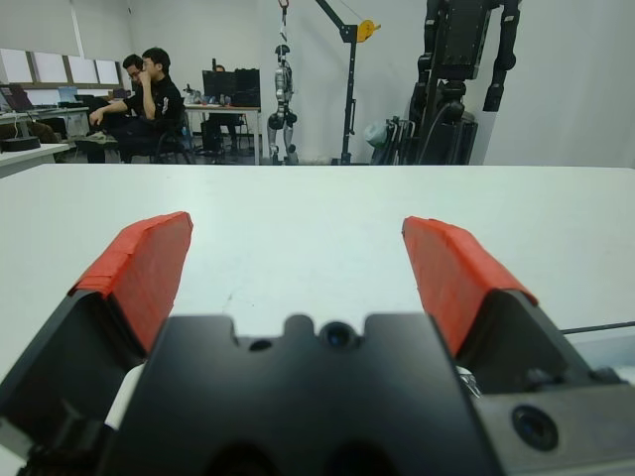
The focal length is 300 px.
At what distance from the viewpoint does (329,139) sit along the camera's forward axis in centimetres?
276.3

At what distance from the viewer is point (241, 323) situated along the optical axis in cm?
20.5

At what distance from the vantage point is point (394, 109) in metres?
2.62

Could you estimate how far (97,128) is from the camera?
95.97 inches

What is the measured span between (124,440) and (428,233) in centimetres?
10.3

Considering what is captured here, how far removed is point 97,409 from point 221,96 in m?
3.56

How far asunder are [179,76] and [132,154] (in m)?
2.50

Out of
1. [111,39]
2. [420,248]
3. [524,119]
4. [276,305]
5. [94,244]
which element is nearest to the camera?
[420,248]

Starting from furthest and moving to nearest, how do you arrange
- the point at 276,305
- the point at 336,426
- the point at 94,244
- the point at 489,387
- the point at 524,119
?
the point at 524,119 → the point at 94,244 → the point at 276,305 → the point at 489,387 → the point at 336,426

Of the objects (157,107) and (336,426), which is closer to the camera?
(336,426)

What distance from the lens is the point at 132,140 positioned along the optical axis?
7.896 feet

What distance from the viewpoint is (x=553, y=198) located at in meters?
0.46

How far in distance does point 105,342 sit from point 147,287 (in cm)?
2.0

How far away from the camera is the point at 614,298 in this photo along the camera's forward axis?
23.3 centimetres

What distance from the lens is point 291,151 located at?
8.889 ft

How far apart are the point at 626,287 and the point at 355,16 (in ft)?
9.12

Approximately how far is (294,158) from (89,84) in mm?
3394

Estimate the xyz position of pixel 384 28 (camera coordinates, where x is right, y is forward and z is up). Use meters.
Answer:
(0.679, 2.347, 1.750)

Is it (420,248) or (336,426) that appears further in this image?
(420,248)

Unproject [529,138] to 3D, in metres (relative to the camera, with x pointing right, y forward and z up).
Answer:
(1.755, 2.250, 0.845)

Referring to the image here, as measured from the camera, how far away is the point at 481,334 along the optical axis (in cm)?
7.9

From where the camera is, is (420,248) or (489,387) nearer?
(489,387)

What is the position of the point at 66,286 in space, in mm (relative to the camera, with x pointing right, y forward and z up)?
(-192, 247, -30)
